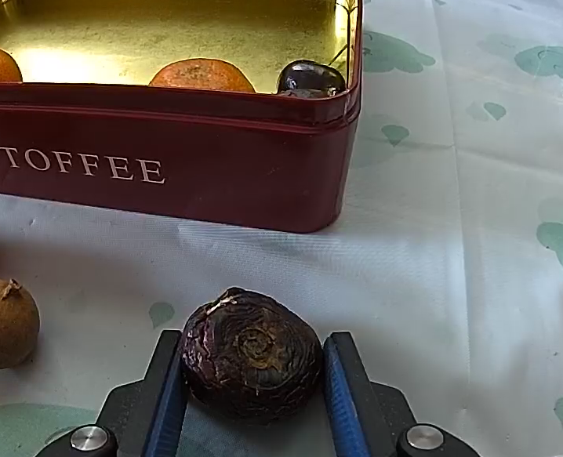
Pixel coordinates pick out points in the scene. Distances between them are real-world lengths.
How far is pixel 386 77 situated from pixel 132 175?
0.133 m

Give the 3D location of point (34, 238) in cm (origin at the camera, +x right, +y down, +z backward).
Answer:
(-8.4, 0.4, -15.0)

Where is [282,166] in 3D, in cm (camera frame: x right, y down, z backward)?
(0.0, -1.8, -13.7)

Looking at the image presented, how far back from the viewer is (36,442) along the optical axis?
10.8 centimetres

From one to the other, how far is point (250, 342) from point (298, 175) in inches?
2.05

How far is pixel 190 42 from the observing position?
0.763 ft

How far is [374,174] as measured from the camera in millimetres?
177

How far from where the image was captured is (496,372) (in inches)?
5.02

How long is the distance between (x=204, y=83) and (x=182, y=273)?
63 mm

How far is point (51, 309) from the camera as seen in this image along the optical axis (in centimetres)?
13.4

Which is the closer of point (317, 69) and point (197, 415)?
point (197, 415)

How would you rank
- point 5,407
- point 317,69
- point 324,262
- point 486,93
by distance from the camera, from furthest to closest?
point 486,93 > point 317,69 > point 324,262 > point 5,407

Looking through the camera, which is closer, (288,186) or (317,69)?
(288,186)

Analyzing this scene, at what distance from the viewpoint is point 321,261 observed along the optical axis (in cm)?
15.1

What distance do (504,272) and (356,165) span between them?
0.067 m

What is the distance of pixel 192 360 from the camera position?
108 mm

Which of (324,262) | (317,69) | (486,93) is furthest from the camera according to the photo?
(486,93)

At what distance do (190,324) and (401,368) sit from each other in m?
0.060

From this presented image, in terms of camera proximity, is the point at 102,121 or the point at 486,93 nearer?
the point at 102,121

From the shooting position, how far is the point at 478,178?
0.585 ft

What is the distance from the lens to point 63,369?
12.2 centimetres

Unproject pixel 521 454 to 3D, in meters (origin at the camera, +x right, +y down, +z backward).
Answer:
(0.067, 0.062, -0.112)

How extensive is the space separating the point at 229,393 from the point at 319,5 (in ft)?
0.763
